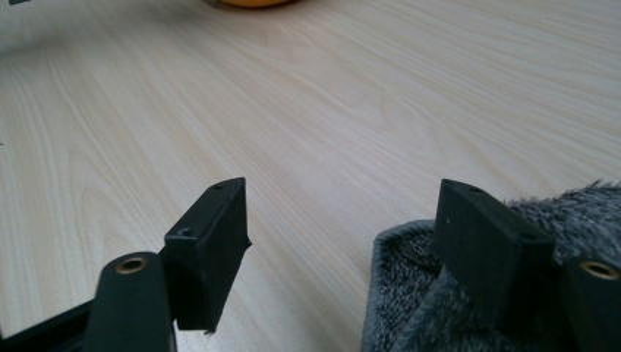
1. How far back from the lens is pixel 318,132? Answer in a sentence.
I'd say 7.9 inches.
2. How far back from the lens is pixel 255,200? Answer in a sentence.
I'd say 6.8 inches.
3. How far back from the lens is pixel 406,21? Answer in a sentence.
I'd say 11.0 inches.
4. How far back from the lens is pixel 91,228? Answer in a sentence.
I'd say 6.7 inches.
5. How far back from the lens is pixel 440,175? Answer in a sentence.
I'd say 6.8 inches.
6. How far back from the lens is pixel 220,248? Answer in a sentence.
I'd say 3.0 inches.
